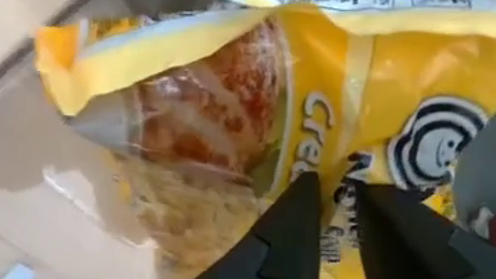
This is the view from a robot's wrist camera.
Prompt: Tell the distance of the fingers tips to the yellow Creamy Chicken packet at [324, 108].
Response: Around 3 centimeters.

